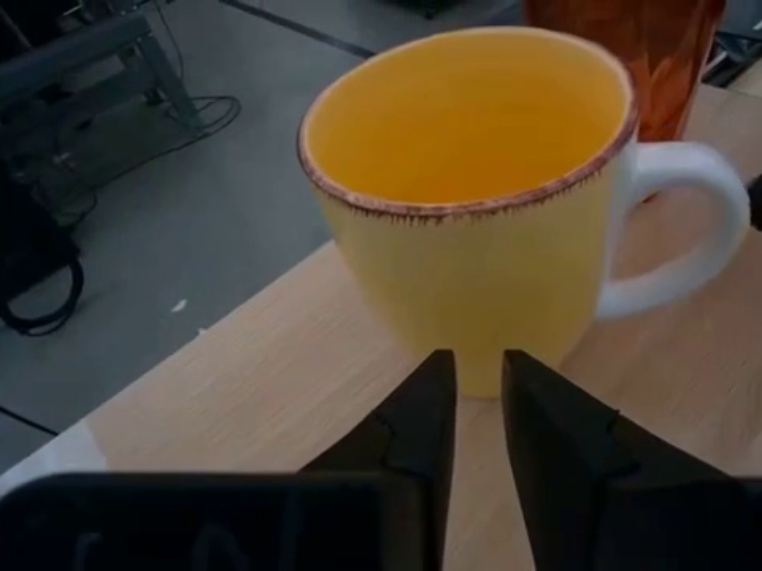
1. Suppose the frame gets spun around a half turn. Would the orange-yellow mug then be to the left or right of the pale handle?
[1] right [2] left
[1]
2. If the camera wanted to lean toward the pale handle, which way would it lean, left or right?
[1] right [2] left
[1]
